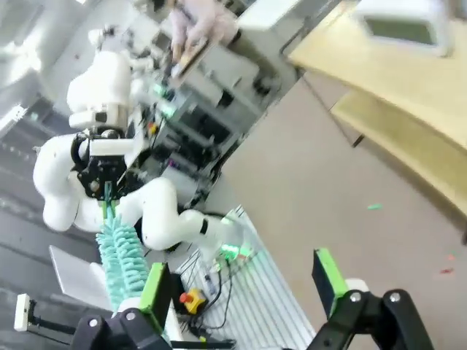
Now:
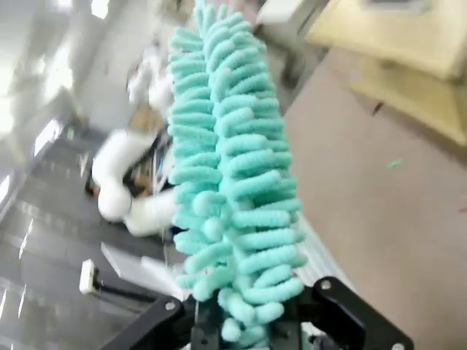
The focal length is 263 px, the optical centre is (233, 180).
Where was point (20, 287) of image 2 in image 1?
out of view
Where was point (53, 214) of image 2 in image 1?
[8, 203]
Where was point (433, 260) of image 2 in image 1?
hidden
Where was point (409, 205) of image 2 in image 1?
[385, 256]
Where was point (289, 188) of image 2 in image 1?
moved
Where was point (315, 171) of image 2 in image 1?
[281, 201]
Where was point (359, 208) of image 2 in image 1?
[327, 251]
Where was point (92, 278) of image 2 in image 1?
[27, 314]
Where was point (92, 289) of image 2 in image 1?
[27, 327]
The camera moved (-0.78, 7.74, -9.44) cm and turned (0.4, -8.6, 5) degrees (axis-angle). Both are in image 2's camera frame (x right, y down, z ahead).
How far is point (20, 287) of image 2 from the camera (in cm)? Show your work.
In image 1: out of view, so can't triangulate
Estimated depth: about 202.4 cm
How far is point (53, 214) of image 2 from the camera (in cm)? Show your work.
In image 1: (8, 203)
Lens distortion: too large to triangulate
Estimated depth: about 300.7 cm
